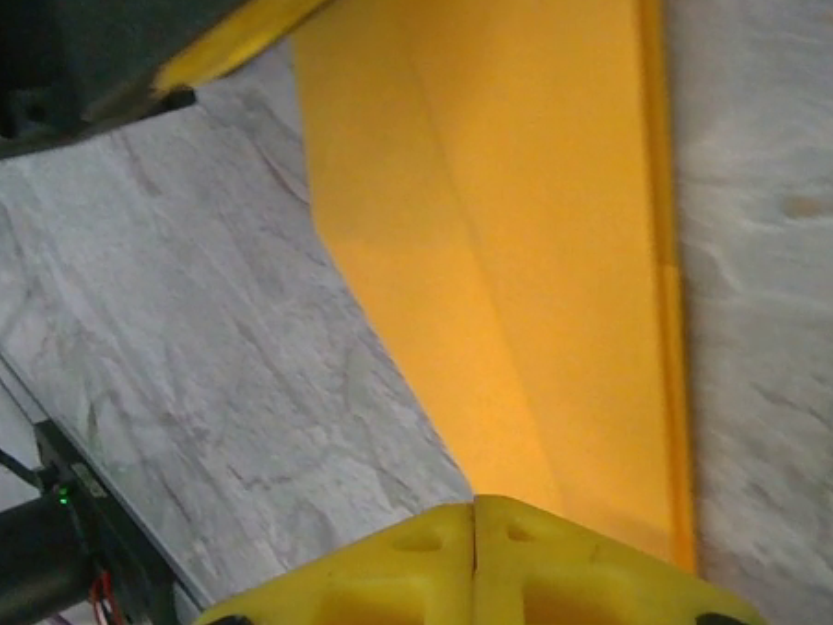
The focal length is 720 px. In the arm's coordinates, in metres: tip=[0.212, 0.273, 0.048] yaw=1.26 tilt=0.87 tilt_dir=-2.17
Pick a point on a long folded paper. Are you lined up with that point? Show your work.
Long folded paper: at (511, 190)
Where the gripper would land, going straight down: (624, 455)
Error right in the picture: about -0.023 m
Error up in the picture: about 0.040 m
Picture right, in the arm's axes = (cos(yaw), sin(yaw)) = (cos(1.26), sin(1.26)) = (0.306, 0.952)
Picture up, in the arm's axes = (-sin(yaw), cos(yaw)) = (-0.952, 0.306)
Move = error right * picture right + error up * picture up = -0.023 * (0.306, 0.952) + 0.040 * (-0.952, 0.306) = (-0.045, -0.010) m
Target = tip + move = (0.212, 0.273) + (-0.045, -0.010) = (0.167, 0.263) m
Distance to move = sqrt((-0.045)^2 + (-0.010)^2) = 0.046 m
Lined up (within 0.02 m)? 0.046 >= 0.02, so no
